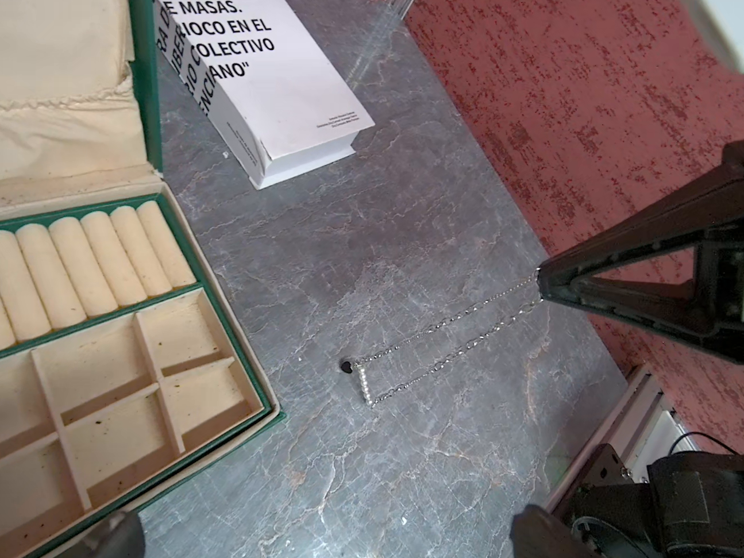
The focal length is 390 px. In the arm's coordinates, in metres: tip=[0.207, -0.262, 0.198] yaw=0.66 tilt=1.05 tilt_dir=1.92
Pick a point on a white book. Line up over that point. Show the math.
White book: at (285, 112)
Going straight down, the gripper lands at: (186, 533)
Error right in the image ≈ 0.030 m
Error up in the image ≈ 0.337 m
Image right, in the arm's axes = (cos(yaw), sin(yaw)) = (cos(0.66), sin(0.66)) = (0.790, 0.613)
Image up, in the arm's axes = (-sin(yaw), cos(yaw)) = (-0.613, 0.790)
Move = error right × image right + error up × image up = 0.030 × (0.790, 0.613) + 0.337 × (-0.613, 0.790) = (-0.183, 0.285) m
Target = tip + move = (0.207, -0.262) + (-0.183, 0.285) = (0.024, 0.023) m
Length of the move = √((-0.183)² + 0.285²) = 0.339 m
Lined up already (within 0.02 m)? 0.339 ≥ 0.02, so no
